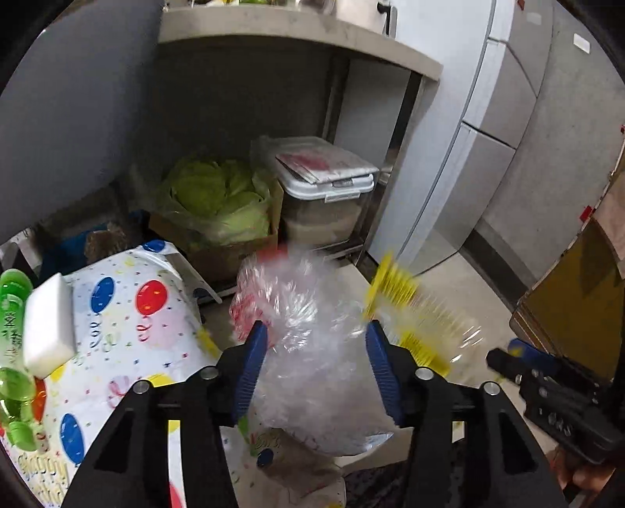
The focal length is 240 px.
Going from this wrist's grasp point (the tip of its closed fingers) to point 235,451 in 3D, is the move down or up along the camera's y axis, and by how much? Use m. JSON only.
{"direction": "down", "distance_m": 0.085}

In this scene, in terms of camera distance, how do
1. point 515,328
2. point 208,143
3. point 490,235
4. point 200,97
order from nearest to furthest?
point 200,97
point 208,143
point 515,328
point 490,235

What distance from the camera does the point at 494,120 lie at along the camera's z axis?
1.302 feet

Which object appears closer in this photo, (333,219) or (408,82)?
(408,82)

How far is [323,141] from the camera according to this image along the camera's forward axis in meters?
0.766

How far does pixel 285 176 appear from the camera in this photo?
1.853 feet

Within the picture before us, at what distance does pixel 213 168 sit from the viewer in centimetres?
56.6

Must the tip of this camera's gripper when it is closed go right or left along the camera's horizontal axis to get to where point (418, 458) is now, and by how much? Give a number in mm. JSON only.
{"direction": "right", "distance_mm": 25}

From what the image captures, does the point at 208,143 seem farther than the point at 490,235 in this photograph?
No

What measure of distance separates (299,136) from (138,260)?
2.558ft

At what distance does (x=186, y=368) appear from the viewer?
0.481 feet

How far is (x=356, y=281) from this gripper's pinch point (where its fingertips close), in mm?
723

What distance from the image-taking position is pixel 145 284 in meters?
0.190

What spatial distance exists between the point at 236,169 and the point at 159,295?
54.6 cm

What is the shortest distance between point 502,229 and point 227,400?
1.215 metres

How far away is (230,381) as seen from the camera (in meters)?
0.073

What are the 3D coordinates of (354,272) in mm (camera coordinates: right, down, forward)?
(142, 23, 862)

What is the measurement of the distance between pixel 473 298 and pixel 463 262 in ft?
0.708

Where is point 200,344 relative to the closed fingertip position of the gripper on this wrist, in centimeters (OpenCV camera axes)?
(-9.6, 3.1, 4.7)

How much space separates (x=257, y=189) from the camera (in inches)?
21.72

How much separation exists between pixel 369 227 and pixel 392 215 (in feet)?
0.290

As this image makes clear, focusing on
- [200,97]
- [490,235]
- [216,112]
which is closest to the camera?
[200,97]

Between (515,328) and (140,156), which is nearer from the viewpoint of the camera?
(140,156)

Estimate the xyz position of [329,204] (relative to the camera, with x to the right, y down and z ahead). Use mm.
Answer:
(40, -166, 631)

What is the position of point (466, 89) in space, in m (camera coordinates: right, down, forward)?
(0.363, -0.424, 0.367)

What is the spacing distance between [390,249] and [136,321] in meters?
0.783

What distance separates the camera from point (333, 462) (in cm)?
43.6
